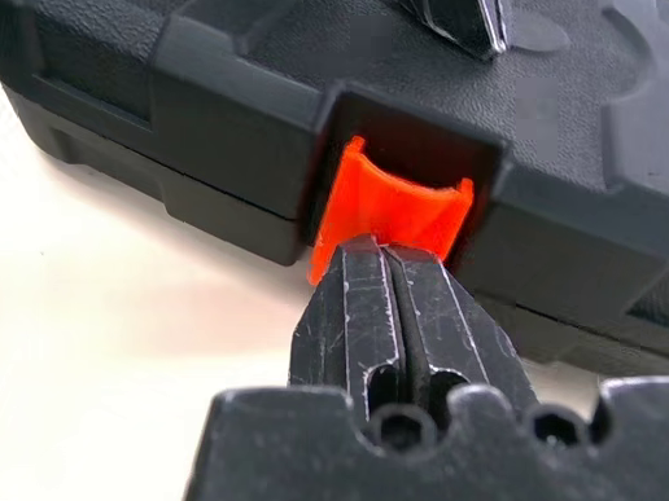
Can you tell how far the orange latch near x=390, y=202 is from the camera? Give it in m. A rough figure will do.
0.09 metres or so.

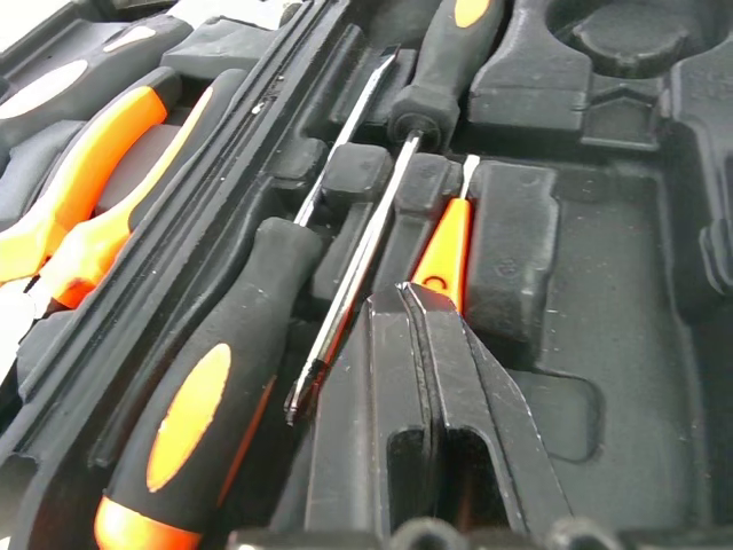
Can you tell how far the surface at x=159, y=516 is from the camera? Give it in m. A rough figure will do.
0.09 metres or so.

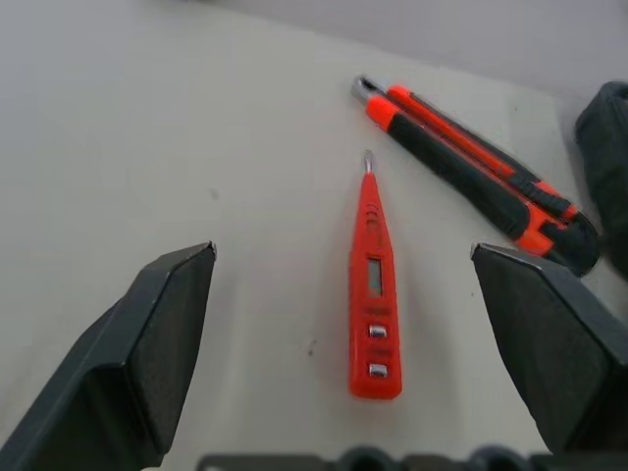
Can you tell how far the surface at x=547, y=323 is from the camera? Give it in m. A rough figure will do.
0.07 metres or so.

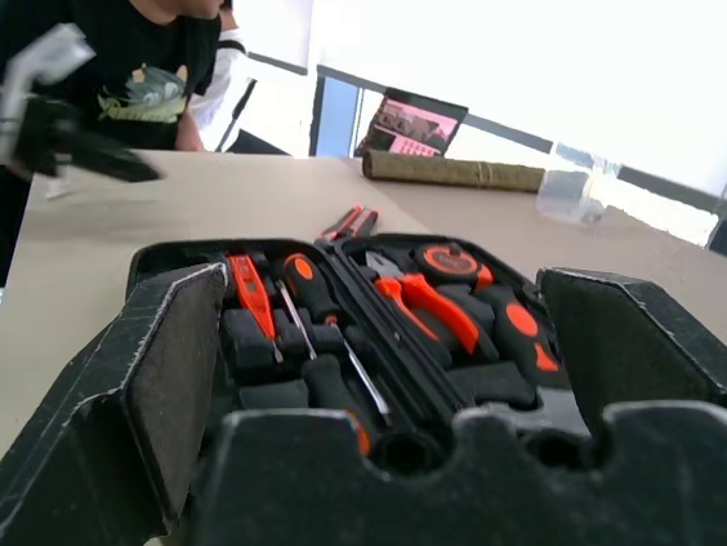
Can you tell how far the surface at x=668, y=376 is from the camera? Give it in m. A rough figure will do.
0.07 metres or so.

